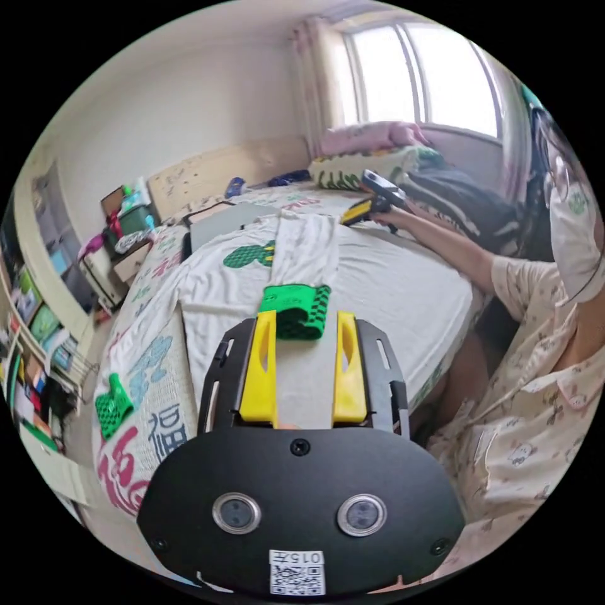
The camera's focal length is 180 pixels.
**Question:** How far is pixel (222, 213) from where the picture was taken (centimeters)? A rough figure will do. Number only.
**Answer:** 147

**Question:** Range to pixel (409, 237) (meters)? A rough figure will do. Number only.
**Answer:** 0.63

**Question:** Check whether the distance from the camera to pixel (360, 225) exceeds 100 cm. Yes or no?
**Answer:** no

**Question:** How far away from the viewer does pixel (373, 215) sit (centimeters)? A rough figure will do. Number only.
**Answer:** 60

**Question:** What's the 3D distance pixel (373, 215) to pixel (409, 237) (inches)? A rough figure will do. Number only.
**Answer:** 7

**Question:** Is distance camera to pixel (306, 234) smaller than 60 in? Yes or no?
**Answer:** yes

